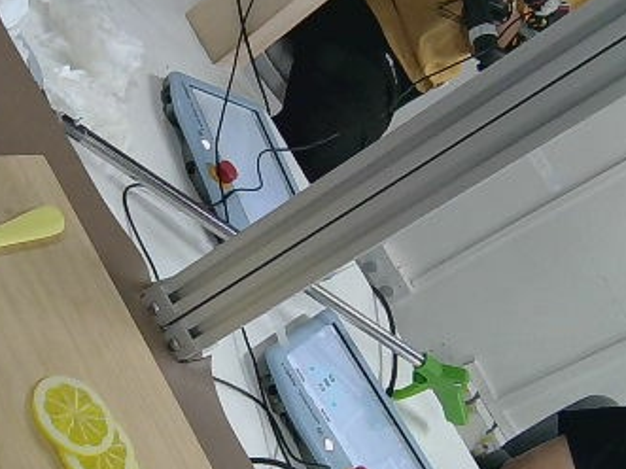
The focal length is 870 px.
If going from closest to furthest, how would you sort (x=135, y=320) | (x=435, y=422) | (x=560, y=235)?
(x=135, y=320) < (x=435, y=422) < (x=560, y=235)

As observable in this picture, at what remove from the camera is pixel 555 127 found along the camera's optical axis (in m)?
0.56

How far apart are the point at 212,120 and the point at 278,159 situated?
0.471 ft

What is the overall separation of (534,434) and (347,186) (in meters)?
1.30

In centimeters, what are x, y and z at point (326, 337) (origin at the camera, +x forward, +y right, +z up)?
(110.1, 1.6, -13.0)

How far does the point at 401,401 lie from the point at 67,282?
2.409 ft

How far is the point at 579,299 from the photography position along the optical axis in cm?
247.4

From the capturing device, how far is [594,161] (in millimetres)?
2404

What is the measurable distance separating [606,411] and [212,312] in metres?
1.21

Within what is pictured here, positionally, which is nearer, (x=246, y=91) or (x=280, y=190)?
(x=280, y=190)

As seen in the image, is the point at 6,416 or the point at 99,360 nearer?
the point at 6,416

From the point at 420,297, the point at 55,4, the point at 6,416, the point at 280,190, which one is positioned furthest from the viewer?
the point at 420,297

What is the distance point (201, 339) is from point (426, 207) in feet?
0.68

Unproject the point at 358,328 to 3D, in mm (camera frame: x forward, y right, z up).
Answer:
(1207, 62, -129)

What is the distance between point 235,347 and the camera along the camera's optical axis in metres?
0.97

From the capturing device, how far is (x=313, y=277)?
2.076ft

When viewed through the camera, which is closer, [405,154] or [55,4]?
[405,154]

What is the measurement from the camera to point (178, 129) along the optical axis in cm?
110.0

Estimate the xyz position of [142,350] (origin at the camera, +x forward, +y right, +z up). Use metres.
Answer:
(0.637, -0.126, -0.086)

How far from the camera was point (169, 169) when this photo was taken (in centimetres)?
105.8

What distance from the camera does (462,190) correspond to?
1.922 ft

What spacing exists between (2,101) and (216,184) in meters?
0.41

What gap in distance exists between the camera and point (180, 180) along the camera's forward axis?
1064mm
